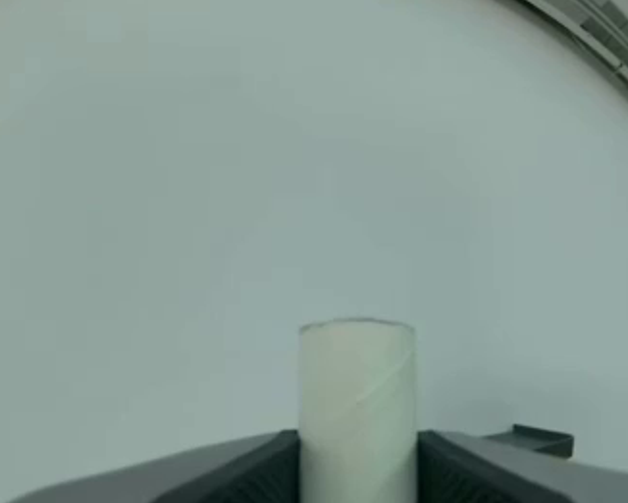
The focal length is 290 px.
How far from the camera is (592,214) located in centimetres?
42.0

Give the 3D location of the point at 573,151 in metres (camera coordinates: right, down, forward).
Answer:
(0.555, -0.243, 0.480)

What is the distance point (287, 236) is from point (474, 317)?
0.762 ft

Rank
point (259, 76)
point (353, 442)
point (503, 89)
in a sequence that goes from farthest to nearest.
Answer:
point (503, 89)
point (259, 76)
point (353, 442)

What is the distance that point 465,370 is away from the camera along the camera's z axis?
0.910ft

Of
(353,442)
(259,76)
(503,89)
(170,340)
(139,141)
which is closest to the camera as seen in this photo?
(353,442)

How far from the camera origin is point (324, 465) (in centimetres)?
8.9

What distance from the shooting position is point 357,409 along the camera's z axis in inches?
3.56

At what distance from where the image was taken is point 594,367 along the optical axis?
310mm

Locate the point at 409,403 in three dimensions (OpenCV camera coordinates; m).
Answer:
(0.034, 0.056, 0.093)

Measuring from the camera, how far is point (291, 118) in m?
0.347

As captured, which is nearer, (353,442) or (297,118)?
(353,442)

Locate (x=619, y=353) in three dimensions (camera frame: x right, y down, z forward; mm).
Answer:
(546, 172, 330)

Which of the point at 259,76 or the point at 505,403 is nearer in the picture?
the point at 505,403

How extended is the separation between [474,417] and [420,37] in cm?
66.0

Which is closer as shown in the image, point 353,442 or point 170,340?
point 353,442

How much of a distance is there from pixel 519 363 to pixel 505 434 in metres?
0.093

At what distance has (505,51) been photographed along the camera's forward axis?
1.915 ft

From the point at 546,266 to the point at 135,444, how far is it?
1.782 ft

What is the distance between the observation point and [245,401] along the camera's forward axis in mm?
238

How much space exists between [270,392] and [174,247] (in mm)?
163

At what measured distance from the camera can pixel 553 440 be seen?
185 millimetres

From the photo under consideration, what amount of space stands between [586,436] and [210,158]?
64.4cm
